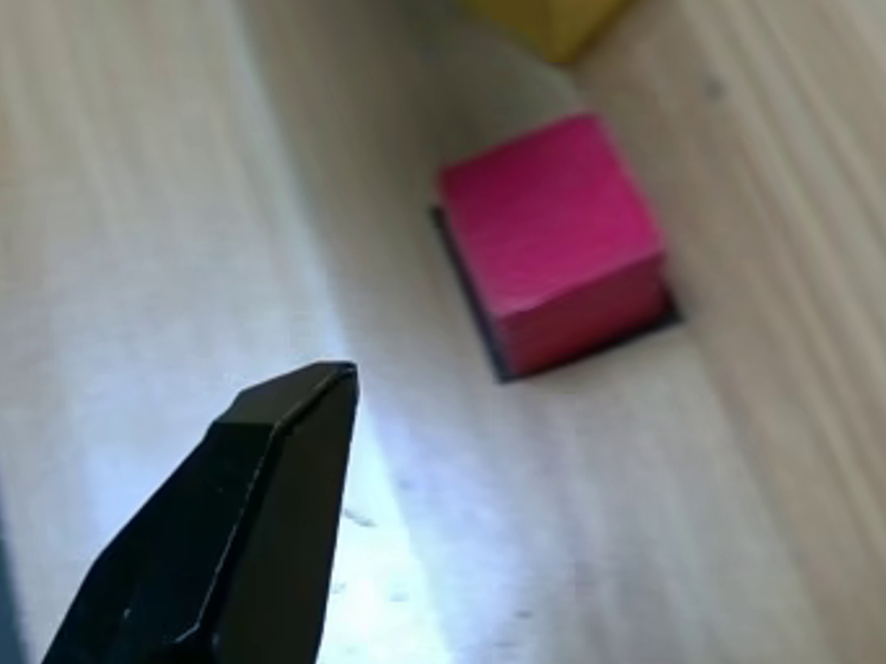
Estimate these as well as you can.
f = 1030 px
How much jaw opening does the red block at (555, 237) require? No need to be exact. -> 4 centimeters.
